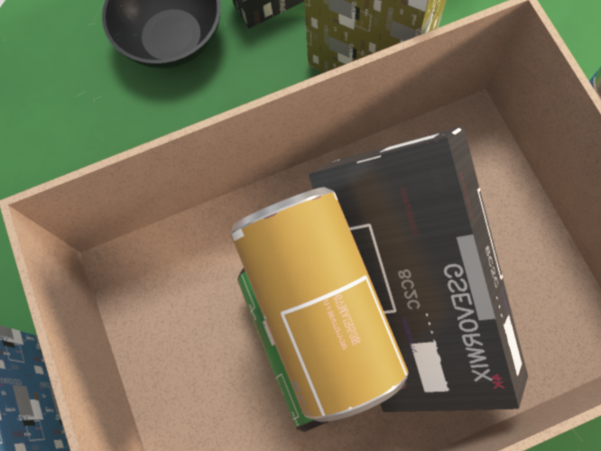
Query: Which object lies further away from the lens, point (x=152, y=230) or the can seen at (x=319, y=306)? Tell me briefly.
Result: Of point (x=152, y=230) and the can seen at (x=319, y=306), the camera is farther from point (x=152, y=230).
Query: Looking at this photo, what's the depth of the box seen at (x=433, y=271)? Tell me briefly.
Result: Seen from the camera, the box seen at (x=433, y=271) lies at a depth of 35.6 centimeters.
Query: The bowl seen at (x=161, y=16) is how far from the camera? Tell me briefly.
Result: Measured from the camera, the bowl seen at (x=161, y=16) is 56.0 centimeters away.
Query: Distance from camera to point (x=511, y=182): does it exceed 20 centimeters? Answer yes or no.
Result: Yes
